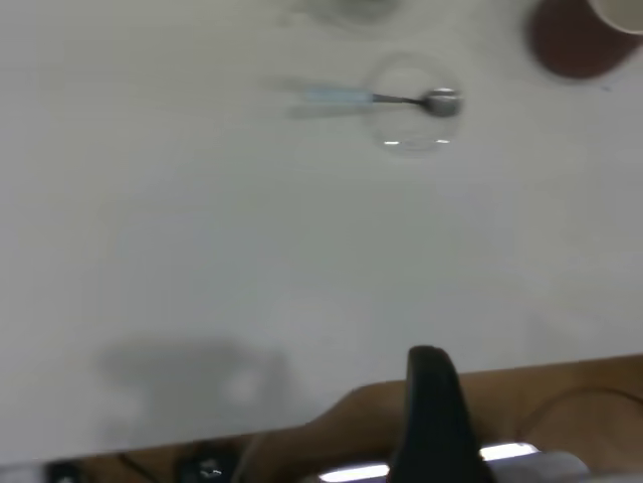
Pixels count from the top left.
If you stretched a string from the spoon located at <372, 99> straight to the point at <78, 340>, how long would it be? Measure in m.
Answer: 0.300 m
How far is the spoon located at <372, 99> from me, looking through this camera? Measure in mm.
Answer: 518 mm
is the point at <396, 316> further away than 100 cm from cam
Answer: no
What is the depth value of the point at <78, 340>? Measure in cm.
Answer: 45.7 cm
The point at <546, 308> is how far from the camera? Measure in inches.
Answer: 20.4 in
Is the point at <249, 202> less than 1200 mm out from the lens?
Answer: yes
